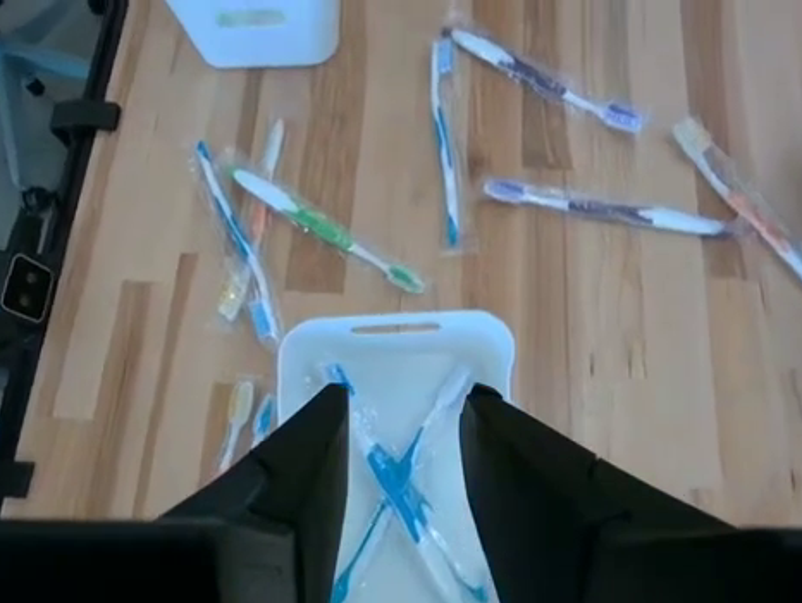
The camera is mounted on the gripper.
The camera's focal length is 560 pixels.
How far forward until the jaws are level with the blue-and-white toothbrush at (262, 310)?
~29.0 cm
Would the hand remain short of the small white tray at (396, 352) following a 13 cm forward move along its axis? True or false?
true
I need to center on the blue-and-white toothbrush at (262, 310). Shift left or right?
left
